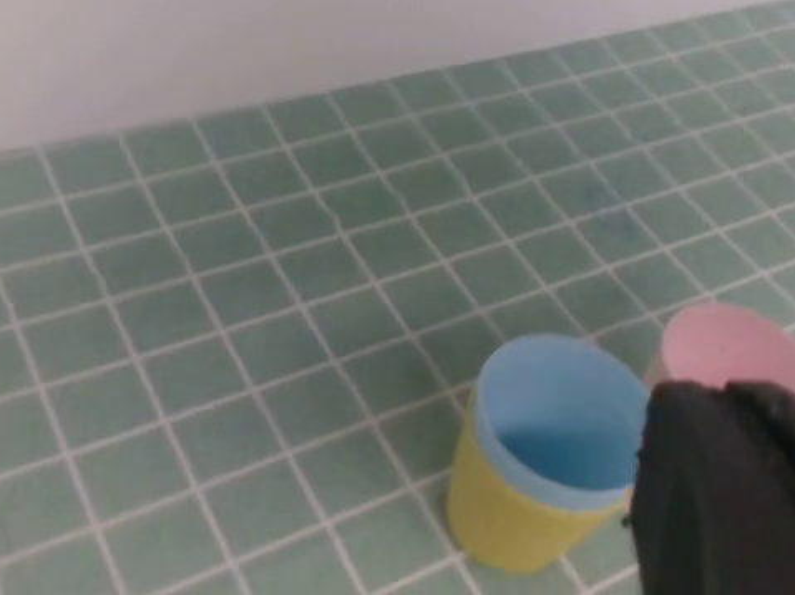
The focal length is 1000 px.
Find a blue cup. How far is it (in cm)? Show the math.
Pixel: (561, 408)
Edges: (543, 503), (570, 338)
Span in the image = sqrt((570 - 543)^2 + (503 - 338)^2) = 167 px
Actual span ≈ 6.5 cm
Distance = focal length * actual span / span in the image = 1000 * 6.5 / 167 = 38.9 cm
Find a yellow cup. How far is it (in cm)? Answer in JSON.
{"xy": [502, 527], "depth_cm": 40.5}
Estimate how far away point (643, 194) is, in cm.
60.7
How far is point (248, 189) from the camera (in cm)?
56.6
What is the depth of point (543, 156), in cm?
62.0
